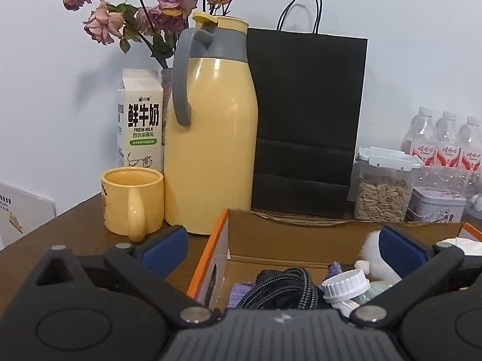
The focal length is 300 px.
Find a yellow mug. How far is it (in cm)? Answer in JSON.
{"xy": [131, 190], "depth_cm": 35.1}
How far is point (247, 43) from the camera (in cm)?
52.0
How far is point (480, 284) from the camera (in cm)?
6.4
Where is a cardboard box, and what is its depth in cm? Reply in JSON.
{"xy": [247, 243], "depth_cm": 35.2}
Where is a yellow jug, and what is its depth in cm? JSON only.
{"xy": [211, 119], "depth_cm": 38.9}
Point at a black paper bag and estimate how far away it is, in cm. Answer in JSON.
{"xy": [307, 78], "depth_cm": 51.4}
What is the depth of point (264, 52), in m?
0.519
